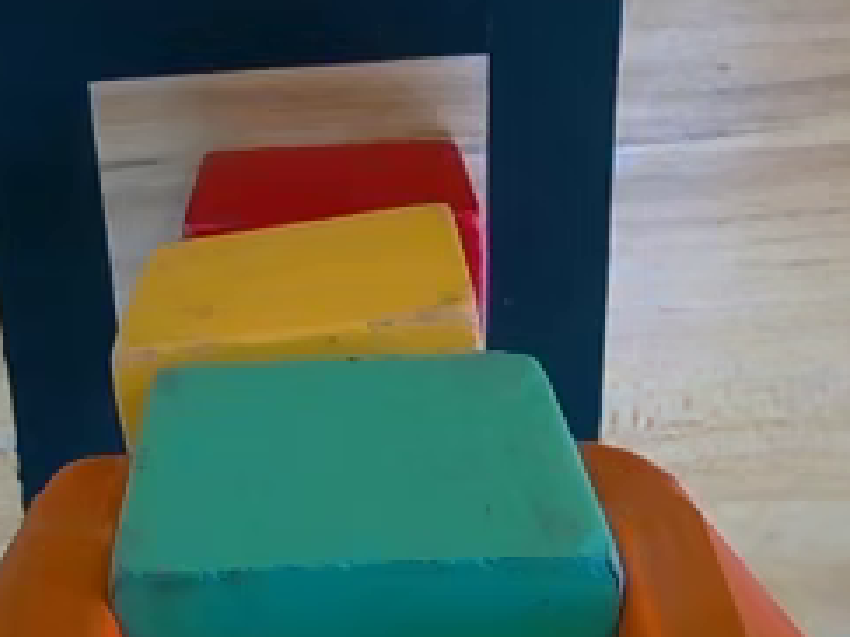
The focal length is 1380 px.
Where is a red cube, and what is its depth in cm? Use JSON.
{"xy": [250, 187], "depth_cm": 20.6}
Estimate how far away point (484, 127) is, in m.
0.22
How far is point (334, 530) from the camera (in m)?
0.11
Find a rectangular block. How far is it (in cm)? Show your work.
Pixel: (358, 285)
Opposite edges: (117, 353), (461, 257)
Apparent span = √((461 − 117)² + (353 − 257)²) = 357 px
Physical span ≈ 4.0 cm
Depth = focal length × physical span / apparent span = 1380 × 4.0 / 357 = 15.5 cm
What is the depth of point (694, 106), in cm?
21.5
